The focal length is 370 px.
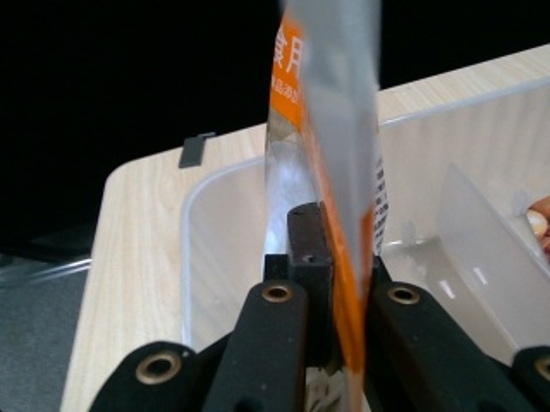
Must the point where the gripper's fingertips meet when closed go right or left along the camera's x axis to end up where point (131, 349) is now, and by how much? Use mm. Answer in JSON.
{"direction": "left", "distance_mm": 100}

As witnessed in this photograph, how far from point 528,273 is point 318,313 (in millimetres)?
144

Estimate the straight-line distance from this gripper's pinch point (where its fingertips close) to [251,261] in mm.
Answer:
115

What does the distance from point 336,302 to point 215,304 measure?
105 millimetres

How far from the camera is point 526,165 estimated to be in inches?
8.68

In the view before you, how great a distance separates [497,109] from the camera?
7.56 inches

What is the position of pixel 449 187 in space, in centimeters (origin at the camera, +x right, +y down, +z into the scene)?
(10.1, -1.0, 21.5)

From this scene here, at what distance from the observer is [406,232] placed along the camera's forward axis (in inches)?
9.36

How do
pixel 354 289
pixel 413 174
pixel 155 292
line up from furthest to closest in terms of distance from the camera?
pixel 155 292 → pixel 413 174 → pixel 354 289

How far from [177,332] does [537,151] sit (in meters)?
0.243

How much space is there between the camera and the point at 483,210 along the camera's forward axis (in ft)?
0.625

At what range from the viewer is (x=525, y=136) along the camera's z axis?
0.677 feet

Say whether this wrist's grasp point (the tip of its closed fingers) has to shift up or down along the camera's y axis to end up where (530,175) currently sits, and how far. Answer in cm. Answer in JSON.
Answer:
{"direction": "up", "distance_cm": 2.5}

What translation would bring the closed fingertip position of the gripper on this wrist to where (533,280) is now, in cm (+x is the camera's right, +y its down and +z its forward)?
(10.8, 2.8, 5.7)

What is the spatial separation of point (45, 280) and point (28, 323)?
0.477 feet

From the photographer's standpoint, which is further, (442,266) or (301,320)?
(442,266)

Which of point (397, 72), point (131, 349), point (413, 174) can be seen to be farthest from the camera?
point (397, 72)

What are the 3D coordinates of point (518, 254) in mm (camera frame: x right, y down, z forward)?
(116, 23, 175)

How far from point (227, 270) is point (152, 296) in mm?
87

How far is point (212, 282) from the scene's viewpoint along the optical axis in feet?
0.581

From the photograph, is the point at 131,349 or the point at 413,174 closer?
the point at 413,174

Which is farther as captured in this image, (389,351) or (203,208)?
(203,208)

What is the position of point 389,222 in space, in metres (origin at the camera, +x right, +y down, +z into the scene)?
(0.071, 0.010, 0.229)

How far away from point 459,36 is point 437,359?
0.918m

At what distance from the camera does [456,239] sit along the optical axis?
0.727 feet

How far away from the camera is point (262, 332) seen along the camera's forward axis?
61 millimetres

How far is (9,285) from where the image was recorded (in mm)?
1196
